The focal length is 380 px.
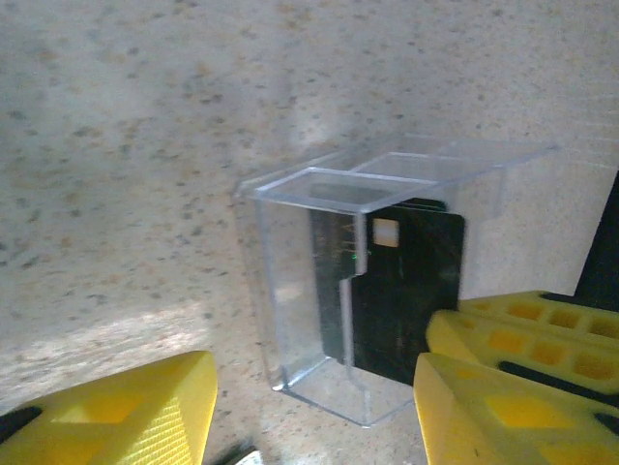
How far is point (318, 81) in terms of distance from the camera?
0.15 m

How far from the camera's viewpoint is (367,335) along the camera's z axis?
0.520 feet

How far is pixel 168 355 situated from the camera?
0.14 metres

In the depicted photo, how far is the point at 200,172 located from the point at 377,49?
3.68 inches

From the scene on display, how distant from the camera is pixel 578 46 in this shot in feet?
0.95

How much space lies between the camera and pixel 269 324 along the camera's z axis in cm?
16.9

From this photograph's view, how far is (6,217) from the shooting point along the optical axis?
0.10 metres

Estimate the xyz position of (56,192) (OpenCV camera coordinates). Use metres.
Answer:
(-0.069, -0.011, 0.102)

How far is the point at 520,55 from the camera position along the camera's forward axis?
0.779 ft

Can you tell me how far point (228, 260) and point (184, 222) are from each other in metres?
0.02

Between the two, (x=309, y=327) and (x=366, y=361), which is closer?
(x=366, y=361)

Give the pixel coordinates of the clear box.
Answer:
(309, 271)

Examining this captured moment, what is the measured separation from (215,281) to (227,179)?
0.129 feet

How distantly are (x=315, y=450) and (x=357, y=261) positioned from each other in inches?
5.79

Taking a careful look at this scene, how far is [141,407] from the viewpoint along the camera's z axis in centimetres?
6.3

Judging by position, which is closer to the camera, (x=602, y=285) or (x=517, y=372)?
(x=517, y=372)

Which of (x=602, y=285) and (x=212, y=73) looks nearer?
(x=212, y=73)

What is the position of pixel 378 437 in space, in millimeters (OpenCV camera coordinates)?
(51, 151, 276)
